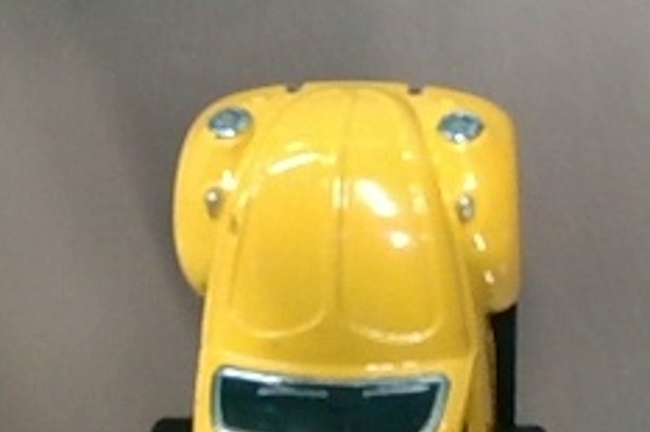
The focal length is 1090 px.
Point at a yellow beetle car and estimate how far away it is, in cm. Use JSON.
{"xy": [341, 213], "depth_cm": 13.9}
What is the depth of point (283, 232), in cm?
13.9
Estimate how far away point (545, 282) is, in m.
0.228
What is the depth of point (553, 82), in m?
0.222
